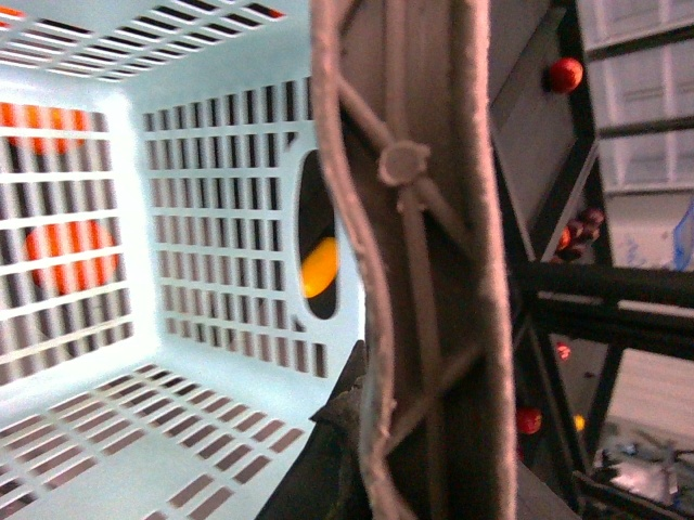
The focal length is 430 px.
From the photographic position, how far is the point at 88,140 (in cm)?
29.2

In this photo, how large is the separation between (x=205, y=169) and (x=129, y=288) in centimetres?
11.1

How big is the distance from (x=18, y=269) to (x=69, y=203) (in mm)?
52

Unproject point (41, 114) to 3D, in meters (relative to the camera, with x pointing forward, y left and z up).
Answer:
(0.269, 0.192, 0.095)

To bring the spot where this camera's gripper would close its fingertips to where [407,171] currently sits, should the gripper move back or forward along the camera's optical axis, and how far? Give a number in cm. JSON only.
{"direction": "back", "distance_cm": 3.1}

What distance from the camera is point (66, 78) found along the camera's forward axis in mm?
276

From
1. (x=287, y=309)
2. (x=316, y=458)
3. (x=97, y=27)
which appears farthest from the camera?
(x=287, y=309)

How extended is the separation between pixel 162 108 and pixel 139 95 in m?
0.017

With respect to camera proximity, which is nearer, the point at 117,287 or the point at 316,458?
the point at 316,458

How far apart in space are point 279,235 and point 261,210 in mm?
21

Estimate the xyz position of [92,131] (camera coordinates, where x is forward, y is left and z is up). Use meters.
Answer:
(0.294, 0.174, 0.092)

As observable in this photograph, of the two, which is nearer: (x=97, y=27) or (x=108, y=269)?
(x=97, y=27)

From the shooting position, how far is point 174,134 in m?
0.305

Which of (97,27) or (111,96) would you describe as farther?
(111,96)

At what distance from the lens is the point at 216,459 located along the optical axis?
25.2 centimetres

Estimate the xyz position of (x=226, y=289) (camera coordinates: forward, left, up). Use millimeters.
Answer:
(315, 87, -17)

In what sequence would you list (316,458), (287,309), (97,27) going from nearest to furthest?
(316,458) → (97,27) → (287,309)

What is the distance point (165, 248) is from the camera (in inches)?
13.00

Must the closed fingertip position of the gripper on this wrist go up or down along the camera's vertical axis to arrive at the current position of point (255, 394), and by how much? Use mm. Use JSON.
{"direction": "down", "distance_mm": 69}

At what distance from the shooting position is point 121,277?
1.056 ft

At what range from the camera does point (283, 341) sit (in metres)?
0.308

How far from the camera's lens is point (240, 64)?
25.6 cm

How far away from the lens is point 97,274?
31.1 cm

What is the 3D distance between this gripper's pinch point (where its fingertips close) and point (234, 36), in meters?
0.208

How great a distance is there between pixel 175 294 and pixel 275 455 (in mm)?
153

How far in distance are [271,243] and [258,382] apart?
0.100 m

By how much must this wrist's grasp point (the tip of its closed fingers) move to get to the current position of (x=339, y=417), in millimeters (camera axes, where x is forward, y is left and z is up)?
(-23, 10, -6)
